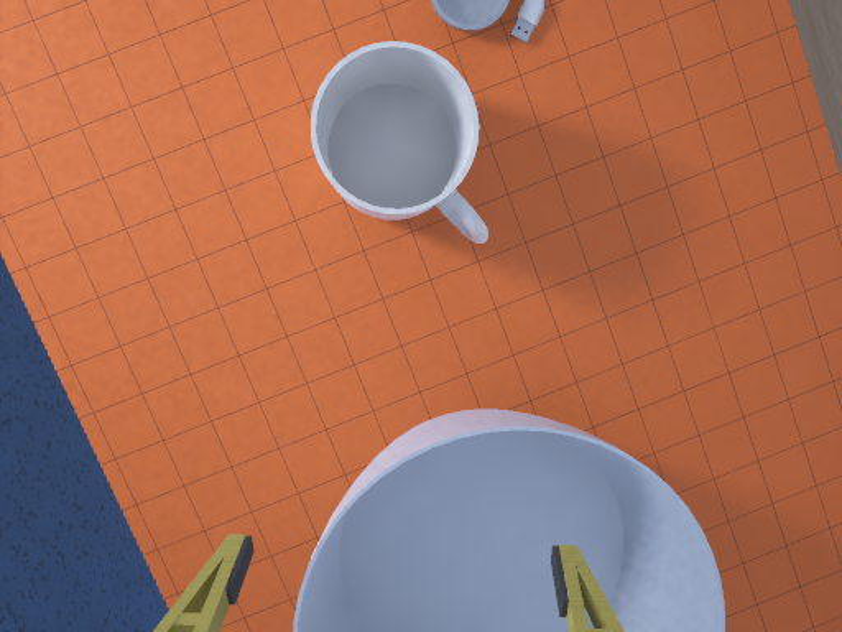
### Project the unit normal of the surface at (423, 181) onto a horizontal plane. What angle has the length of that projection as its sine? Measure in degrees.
0

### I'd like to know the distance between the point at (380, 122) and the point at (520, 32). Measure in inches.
4.3

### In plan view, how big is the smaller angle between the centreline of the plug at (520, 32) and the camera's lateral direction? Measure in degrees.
65

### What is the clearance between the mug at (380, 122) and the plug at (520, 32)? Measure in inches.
2.5

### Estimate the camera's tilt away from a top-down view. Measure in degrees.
7

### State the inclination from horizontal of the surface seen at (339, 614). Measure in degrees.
78

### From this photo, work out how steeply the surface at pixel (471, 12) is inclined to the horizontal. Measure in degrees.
0

